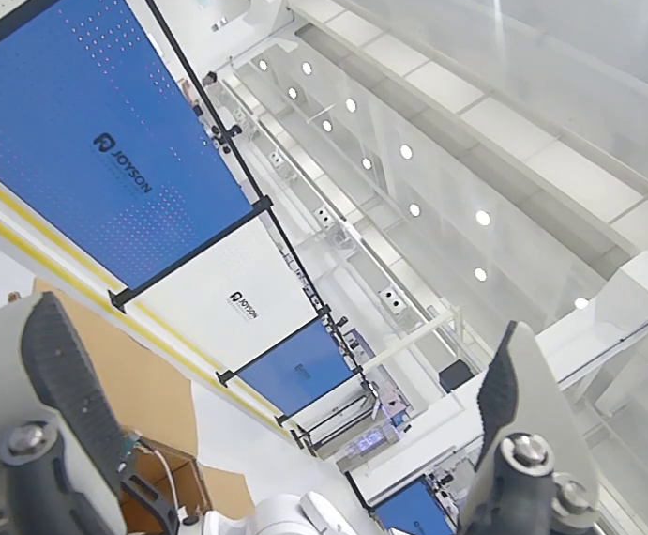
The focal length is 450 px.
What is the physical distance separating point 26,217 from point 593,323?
4.879m

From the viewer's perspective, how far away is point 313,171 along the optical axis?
25.042 ft

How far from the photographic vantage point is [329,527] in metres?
0.386

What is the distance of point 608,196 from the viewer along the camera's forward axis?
455.1 cm

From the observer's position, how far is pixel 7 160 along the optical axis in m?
1.941

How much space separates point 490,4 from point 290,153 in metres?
3.564

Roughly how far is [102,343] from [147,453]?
0.467ft

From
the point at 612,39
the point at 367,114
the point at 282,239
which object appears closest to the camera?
the point at 282,239

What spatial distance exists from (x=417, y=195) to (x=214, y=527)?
24.698 ft

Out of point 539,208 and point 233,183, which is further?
point 539,208

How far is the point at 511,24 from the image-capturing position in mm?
4907

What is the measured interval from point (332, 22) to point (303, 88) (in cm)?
122.9

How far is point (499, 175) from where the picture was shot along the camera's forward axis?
19.366ft

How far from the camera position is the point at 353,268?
290.27 inches

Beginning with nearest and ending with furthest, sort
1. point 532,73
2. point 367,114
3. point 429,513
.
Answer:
point 532,73 < point 429,513 < point 367,114

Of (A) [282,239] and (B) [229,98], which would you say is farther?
(B) [229,98]

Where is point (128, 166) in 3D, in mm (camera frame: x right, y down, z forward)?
(-996, -518, 2242)

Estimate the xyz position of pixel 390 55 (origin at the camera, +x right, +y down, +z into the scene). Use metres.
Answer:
(0.889, -2.851, 6.344)

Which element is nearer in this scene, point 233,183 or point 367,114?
point 233,183

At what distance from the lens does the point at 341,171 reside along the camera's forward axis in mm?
7839

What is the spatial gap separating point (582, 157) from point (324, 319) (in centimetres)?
319.1

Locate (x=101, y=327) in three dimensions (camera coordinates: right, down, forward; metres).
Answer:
(-0.249, 0.066, 0.479)

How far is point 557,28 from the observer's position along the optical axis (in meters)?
4.527
